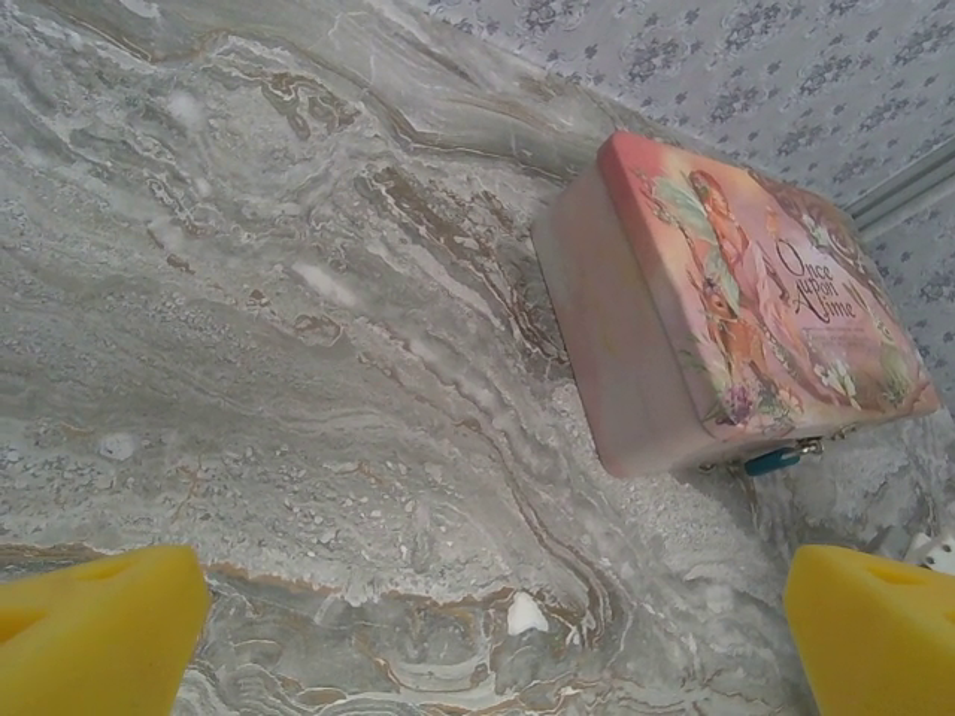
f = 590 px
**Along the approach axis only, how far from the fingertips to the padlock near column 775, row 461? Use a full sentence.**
The along-axis distance from the fingertips to the padlock near column 775, row 461 works out to 22.9 cm.

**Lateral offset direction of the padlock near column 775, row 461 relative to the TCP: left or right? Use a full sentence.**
Measured against the claw, the padlock near column 775, row 461 lies right.

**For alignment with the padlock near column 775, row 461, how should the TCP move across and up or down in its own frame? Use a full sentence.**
The sideways and vertical offset from the gripper's axis to the padlock near column 775, row 461 is 17.5 cm right and 14.0 cm down.

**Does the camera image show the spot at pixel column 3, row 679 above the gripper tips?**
No.

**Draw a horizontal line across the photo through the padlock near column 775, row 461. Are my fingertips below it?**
Yes.

